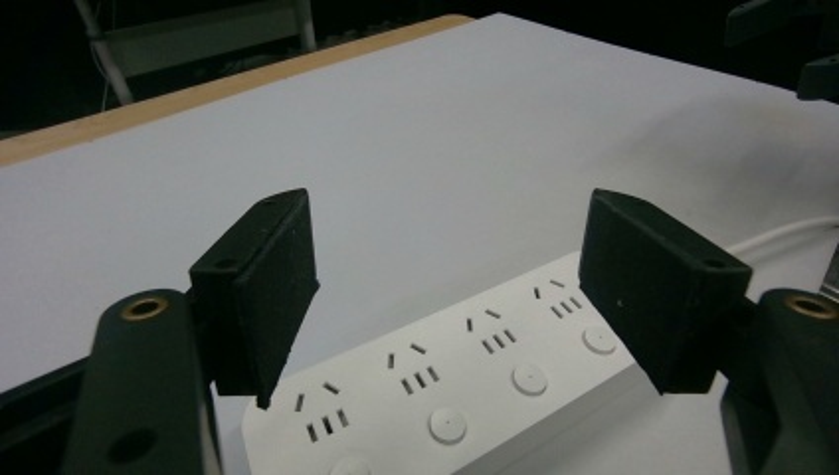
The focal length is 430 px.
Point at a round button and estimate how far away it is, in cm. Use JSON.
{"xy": [446, 420], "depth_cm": 16.9}
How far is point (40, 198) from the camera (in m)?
0.321
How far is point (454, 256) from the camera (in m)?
0.282
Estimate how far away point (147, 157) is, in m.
0.365
